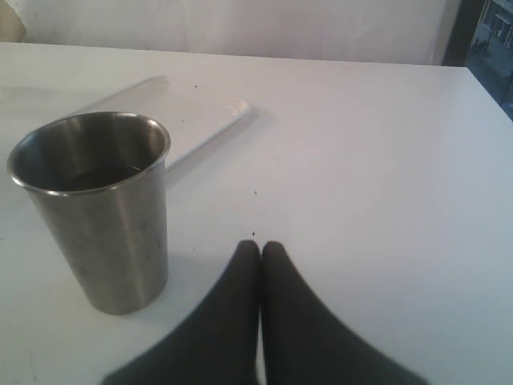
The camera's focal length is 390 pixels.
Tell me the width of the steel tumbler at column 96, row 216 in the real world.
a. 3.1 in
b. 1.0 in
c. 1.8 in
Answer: a.
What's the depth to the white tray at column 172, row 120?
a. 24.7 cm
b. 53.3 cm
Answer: b.
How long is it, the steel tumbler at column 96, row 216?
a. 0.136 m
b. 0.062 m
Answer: a.
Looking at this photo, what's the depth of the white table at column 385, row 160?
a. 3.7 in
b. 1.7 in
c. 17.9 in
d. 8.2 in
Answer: c.
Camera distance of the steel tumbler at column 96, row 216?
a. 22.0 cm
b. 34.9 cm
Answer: a.
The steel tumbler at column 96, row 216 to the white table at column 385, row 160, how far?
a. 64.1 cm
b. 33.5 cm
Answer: b.
